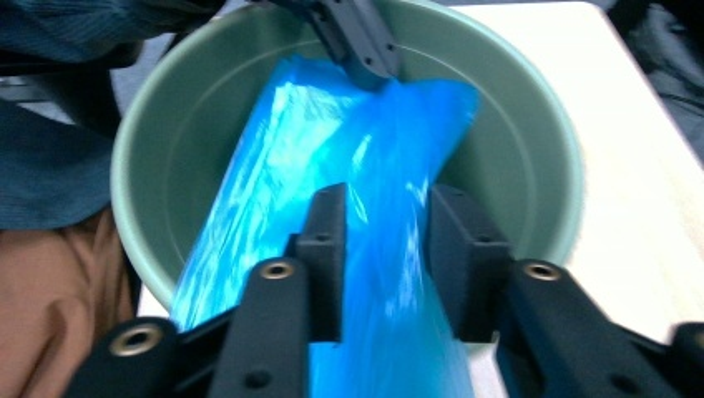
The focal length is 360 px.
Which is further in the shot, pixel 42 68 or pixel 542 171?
pixel 42 68

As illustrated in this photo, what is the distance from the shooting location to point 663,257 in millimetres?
354

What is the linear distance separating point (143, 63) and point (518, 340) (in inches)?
60.67

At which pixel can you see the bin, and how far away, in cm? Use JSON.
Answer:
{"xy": [532, 125], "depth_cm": 19.4}

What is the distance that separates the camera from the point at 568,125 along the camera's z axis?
175mm

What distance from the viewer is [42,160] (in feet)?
1.262

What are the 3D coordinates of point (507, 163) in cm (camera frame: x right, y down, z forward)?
(9.2, -2.1, 21.2)

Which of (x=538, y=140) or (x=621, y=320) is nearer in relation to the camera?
(x=538, y=140)

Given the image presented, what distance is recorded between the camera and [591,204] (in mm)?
379

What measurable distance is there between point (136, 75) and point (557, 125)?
1.444 m

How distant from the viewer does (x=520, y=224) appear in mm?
188

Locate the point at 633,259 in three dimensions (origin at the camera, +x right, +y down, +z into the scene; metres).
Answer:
(0.278, 0.060, 0.352)

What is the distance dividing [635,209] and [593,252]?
7.7 cm

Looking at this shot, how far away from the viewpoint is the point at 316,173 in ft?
0.553

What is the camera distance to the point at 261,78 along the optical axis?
0.241 meters

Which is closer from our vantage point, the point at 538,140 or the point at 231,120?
the point at 538,140

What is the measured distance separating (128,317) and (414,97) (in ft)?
1.109

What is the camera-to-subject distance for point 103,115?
478 millimetres
